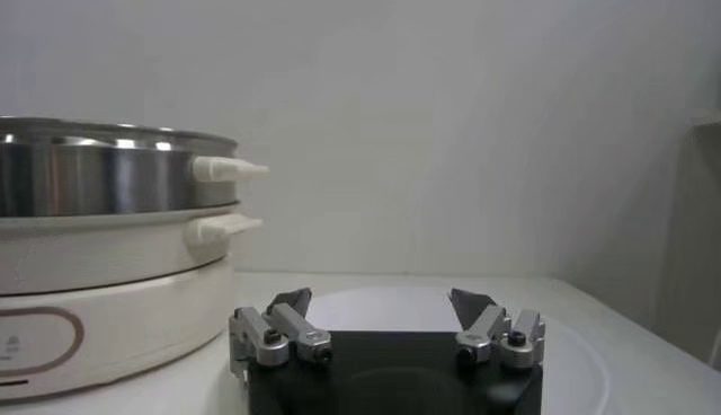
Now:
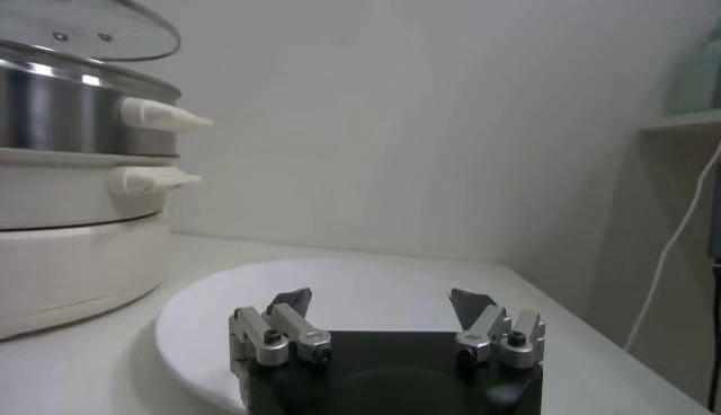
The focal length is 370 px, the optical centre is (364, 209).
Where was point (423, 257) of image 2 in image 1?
[473, 276]
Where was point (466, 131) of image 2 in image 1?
[507, 146]
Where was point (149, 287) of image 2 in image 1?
[220, 326]
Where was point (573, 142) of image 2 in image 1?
[621, 147]
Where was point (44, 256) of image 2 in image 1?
[135, 307]
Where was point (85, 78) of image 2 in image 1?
[159, 145]
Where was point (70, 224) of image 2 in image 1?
[154, 276]
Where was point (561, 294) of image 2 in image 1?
[625, 305]
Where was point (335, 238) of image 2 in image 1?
[383, 263]
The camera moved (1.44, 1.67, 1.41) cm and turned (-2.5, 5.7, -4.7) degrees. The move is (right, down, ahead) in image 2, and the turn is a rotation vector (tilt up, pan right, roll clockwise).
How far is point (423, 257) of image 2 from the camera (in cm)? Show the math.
Same point in image 1: (473, 276)
Lens distortion: small
Without the rotation = (473, 276) rotated by (2.5, -5.7, 4.7) degrees = (428, 265)
Parallax in y = 265 - 257 = 8 px, too small to triangulate
Depth: about 67.6 cm
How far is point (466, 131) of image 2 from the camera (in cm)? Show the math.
Same point in image 1: (507, 146)
Lens distortion: small
Without the rotation = (507, 146) rotated by (2.5, -5.7, 4.7) degrees = (472, 142)
Parallax in y = 142 - 131 = 11 px
Pixels from centre = 142 - 209 = -67 px
Depth = (focal length * move down - pixels from centre * move ahead) / parallax = (370 * 1.67 - (-67) * 1.41) / 11 = (617.9 - (-94.47)) / 11 = 712.37 / 11 = 64.8 cm
